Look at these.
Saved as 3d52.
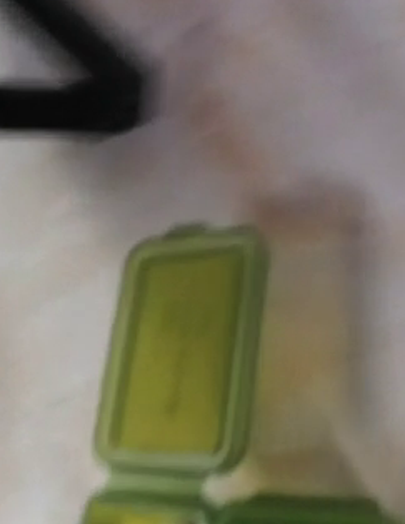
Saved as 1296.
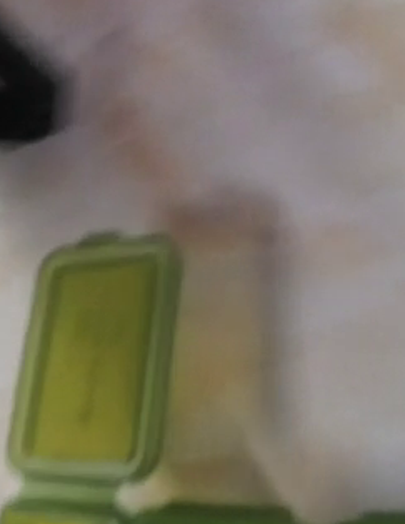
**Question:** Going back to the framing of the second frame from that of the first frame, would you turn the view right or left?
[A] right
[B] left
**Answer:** [A] right

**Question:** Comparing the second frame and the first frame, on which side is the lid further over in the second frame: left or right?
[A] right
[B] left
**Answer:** [B] left

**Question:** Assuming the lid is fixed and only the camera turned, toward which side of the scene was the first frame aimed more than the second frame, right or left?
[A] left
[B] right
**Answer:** [A] left

